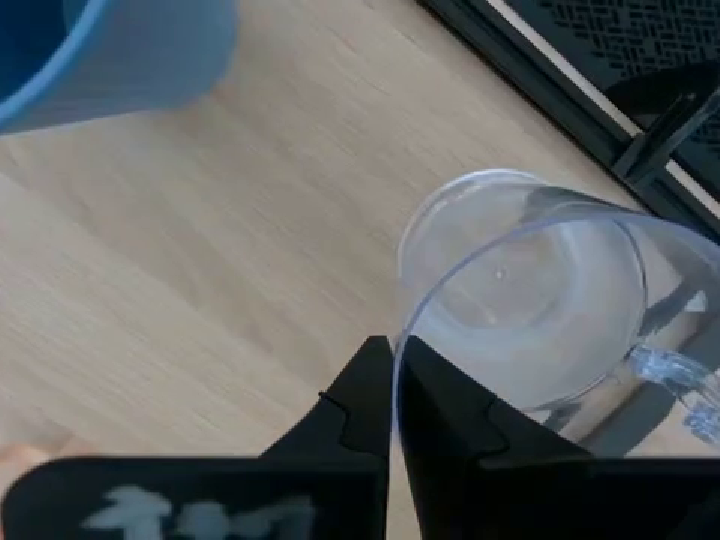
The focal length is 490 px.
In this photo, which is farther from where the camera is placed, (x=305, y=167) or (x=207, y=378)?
(x=207, y=378)

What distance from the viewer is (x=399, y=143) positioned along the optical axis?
162mm

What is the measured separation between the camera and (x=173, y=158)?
16.2 cm

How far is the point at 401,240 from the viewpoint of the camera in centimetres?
17.3

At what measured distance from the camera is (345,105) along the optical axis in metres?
0.16

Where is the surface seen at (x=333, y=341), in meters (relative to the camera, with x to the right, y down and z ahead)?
(-0.010, 0.027, 0.181)

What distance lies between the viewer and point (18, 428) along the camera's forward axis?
351 millimetres

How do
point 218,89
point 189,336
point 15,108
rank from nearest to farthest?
point 15,108 → point 218,89 → point 189,336

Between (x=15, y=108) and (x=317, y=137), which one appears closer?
(x=15, y=108)

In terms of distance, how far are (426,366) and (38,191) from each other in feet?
0.50

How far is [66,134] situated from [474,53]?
5.45 inches

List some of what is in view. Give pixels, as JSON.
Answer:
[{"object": "clear handled cup", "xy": [537, 302]}, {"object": "handle", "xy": [702, 399]}]

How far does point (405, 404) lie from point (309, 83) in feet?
0.37

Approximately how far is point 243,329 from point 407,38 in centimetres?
11.5

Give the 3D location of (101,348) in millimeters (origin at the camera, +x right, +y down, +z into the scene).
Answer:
(-98, 30, 180)

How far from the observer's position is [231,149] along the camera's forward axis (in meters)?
0.16

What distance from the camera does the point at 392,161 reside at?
0.538 ft

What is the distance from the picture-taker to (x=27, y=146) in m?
0.16
